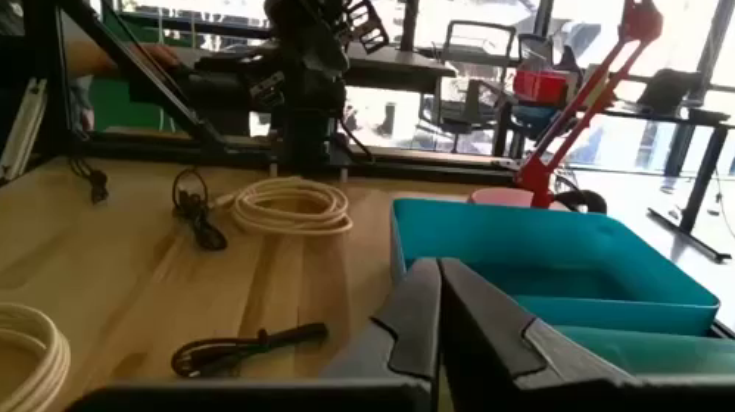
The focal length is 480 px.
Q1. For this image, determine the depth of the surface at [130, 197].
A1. 61.0 cm

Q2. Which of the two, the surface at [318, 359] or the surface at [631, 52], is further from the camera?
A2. the surface at [631, 52]

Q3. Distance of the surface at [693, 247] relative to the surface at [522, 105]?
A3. 151.1 cm

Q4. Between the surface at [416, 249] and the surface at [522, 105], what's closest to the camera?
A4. the surface at [416, 249]

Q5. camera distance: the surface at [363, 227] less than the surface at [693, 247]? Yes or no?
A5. yes

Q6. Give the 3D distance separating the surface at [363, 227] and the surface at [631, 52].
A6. 40.3 cm

